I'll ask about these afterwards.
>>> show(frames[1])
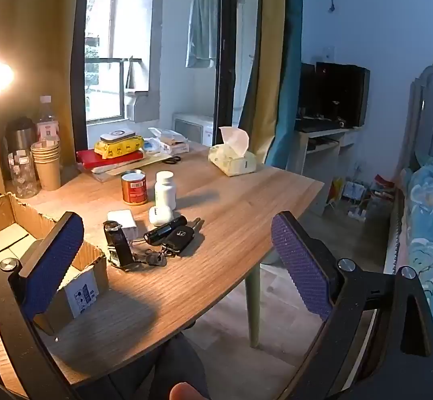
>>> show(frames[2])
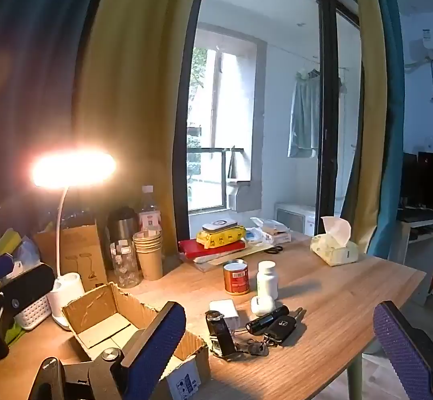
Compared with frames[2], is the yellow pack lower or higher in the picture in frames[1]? higher
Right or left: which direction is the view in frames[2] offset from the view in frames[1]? left
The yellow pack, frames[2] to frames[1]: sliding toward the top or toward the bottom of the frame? toward the top
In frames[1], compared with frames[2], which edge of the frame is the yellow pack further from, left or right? right
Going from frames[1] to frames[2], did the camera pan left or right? left
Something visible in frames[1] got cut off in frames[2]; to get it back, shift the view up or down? down
